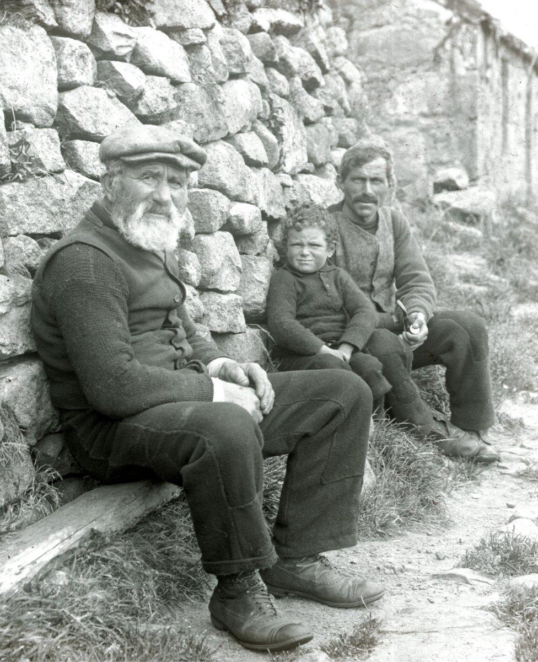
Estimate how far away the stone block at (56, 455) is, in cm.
318.2
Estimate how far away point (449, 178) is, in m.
8.359
